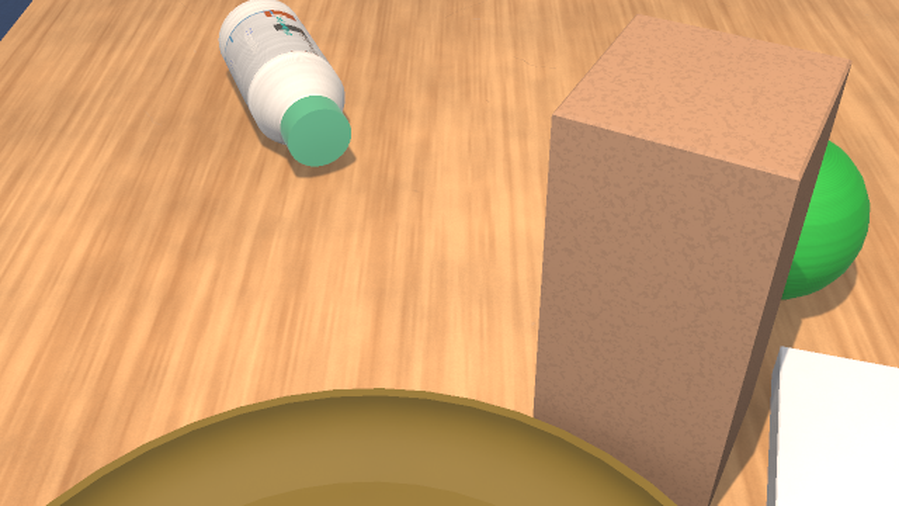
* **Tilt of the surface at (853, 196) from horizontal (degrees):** 50
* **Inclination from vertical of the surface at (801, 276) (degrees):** 5
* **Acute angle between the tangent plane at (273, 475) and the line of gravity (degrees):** 66
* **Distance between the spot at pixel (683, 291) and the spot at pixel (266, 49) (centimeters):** 27.3
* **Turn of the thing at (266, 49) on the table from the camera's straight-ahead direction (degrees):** 23
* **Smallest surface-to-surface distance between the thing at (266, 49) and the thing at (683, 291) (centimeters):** 15.2
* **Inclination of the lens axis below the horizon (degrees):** 41
